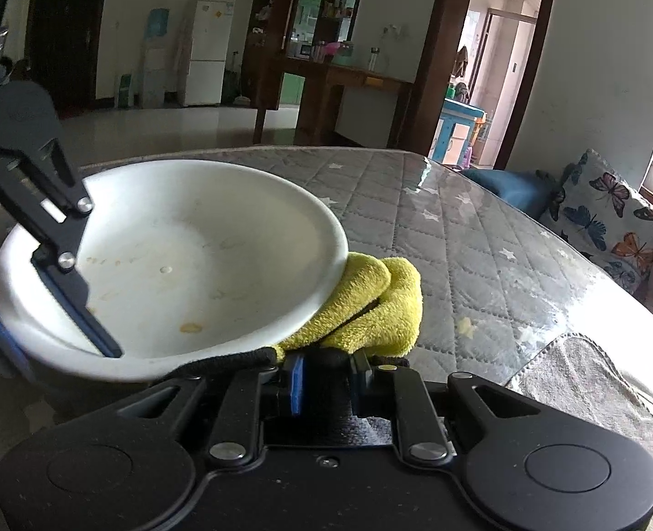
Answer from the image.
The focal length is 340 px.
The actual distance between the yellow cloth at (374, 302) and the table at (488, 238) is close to 0.9 ft.
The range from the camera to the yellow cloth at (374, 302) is 0.5 ft.
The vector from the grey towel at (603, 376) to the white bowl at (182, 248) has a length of 1.2 ft.
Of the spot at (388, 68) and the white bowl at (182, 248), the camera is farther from the spot at (388, 68).
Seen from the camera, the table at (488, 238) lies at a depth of 1.2 ft.
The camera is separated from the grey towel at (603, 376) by 0.7 ft.
